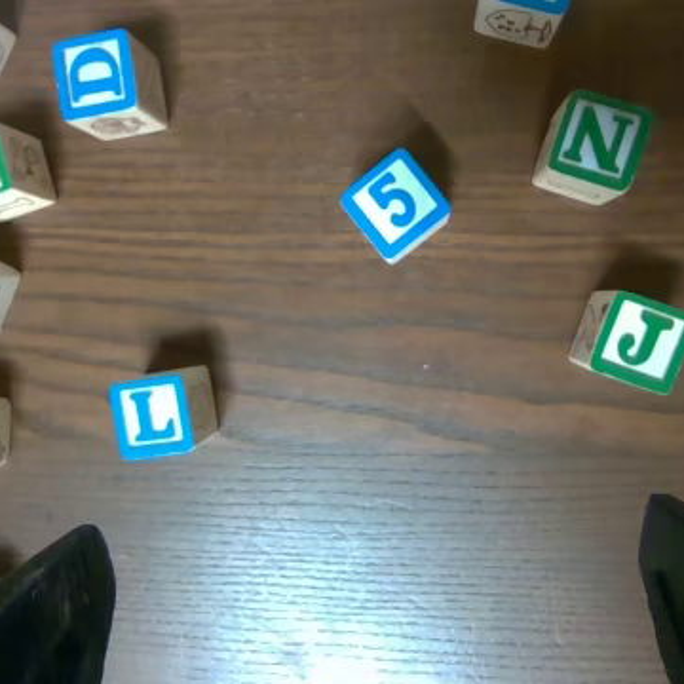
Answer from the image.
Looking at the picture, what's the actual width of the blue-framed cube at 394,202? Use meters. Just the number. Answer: 0.031
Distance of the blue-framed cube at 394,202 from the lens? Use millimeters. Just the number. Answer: 221
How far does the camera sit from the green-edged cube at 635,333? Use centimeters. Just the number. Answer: 21.6
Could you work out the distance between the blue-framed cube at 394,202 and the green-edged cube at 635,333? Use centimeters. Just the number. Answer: 9.7
